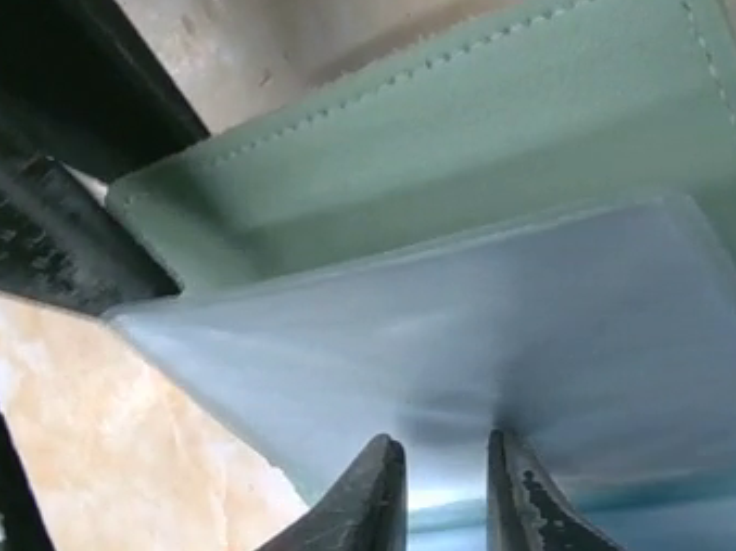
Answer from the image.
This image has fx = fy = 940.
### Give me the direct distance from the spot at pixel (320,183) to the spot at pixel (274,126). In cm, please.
That's roughly 1.0 cm.

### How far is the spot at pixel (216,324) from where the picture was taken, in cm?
13.9 cm from the camera.

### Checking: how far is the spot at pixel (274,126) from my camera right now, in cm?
13.5 cm, roughly.

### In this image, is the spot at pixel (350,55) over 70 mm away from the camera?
yes

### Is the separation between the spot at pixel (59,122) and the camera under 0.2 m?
yes

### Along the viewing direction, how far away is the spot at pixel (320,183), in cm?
It's 13.4 cm away.

